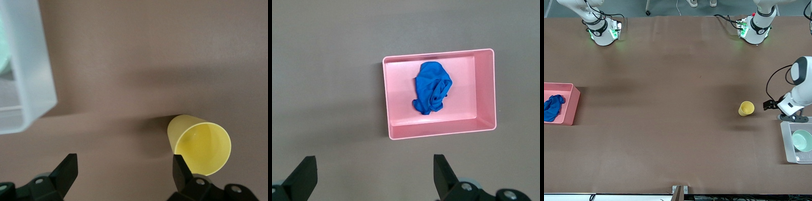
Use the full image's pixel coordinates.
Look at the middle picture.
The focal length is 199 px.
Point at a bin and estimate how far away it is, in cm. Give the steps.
Pixel: (484, 91)
Edges: (386, 98), (494, 89)
Size in the image = √((494 - 386)² + (98 - 89)²) = 108 px
Actual size ≈ 33.4 cm
Distance from the camera = focal length × actual size / size in the image = 199 × 33.4 / 108 = 61.5 cm
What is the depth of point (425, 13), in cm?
64.0
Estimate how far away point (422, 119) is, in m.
0.67
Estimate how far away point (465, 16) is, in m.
0.65
